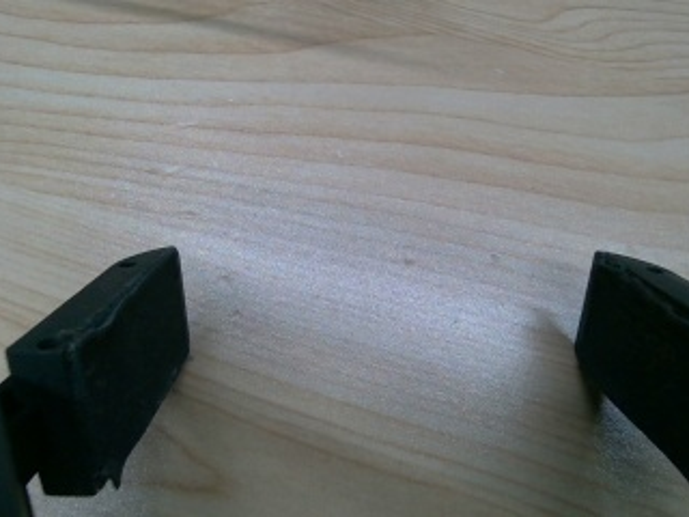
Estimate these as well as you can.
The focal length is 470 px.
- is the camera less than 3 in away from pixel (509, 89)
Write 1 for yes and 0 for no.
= 0
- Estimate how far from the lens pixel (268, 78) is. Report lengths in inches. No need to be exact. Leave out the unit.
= 5
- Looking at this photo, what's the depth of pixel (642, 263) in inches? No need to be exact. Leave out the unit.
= 3
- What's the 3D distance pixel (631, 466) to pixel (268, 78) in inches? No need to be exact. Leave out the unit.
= 5
